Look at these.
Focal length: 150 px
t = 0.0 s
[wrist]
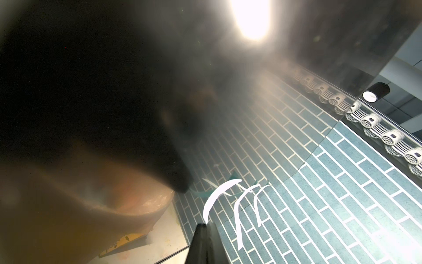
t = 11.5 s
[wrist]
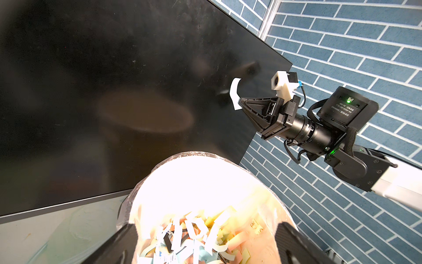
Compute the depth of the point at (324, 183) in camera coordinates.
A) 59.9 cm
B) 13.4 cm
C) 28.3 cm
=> A)
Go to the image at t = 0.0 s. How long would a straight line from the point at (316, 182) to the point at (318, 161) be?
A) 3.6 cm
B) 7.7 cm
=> B)
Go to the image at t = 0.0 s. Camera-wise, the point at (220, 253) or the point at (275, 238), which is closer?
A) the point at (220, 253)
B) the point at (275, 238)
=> A)
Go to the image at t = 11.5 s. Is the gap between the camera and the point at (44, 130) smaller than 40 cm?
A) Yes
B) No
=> A)
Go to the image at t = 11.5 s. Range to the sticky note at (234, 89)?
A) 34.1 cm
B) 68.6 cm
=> A)
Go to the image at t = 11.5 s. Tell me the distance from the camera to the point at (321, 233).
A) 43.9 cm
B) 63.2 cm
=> B)
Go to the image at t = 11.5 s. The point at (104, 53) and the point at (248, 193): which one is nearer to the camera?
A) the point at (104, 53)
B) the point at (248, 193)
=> A)
